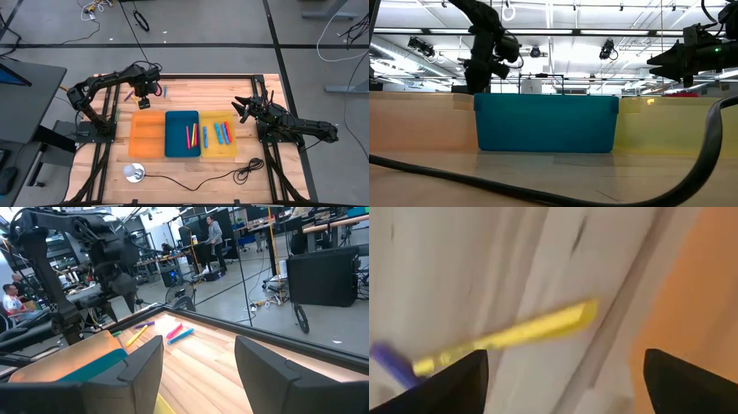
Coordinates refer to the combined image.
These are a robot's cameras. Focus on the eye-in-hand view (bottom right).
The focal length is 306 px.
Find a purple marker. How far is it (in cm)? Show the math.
Location: (389, 359)
Edge pixels: (387, 372), (403, 356)
Span in the image = √((403 - 387)² + (372 - 356)²) = 23 px
Real span ≈ 1.6 cm
Depth = focal length · real span / span in the image = 306 · 1.6 / 23 = 21.3 cm
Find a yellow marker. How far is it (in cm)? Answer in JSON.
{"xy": [511, 336], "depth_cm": 20.5}
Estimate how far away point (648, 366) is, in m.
0.10
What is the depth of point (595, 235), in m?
0.18
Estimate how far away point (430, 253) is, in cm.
18.6
